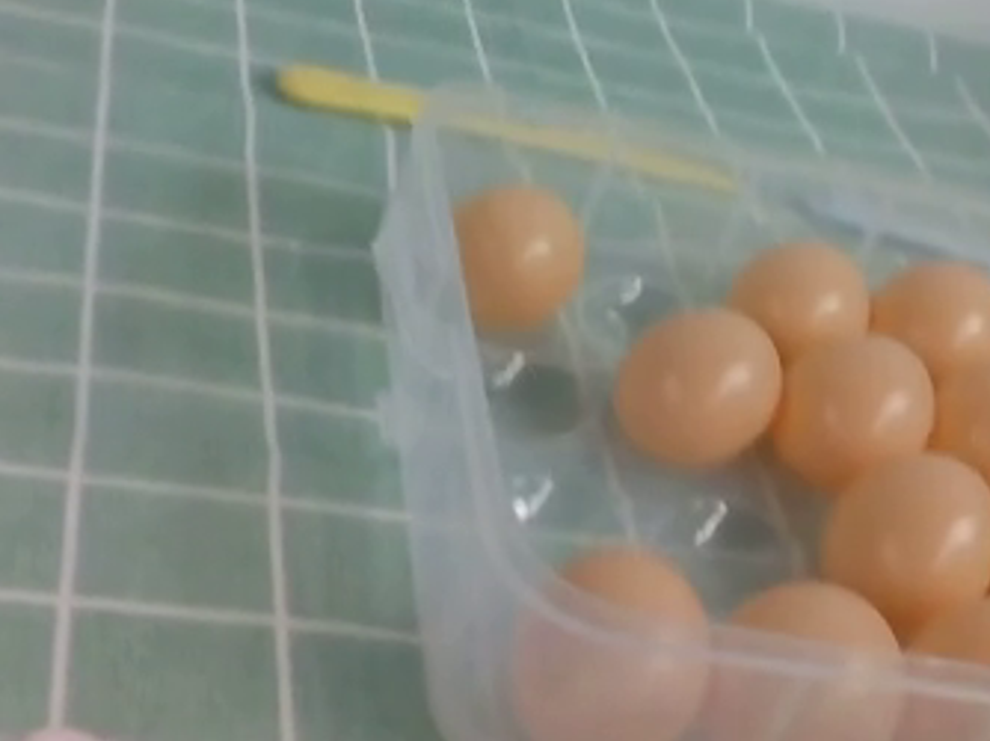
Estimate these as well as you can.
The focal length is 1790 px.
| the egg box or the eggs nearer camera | the egg box |
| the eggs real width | 5 cm |
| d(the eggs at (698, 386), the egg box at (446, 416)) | 10 cm |
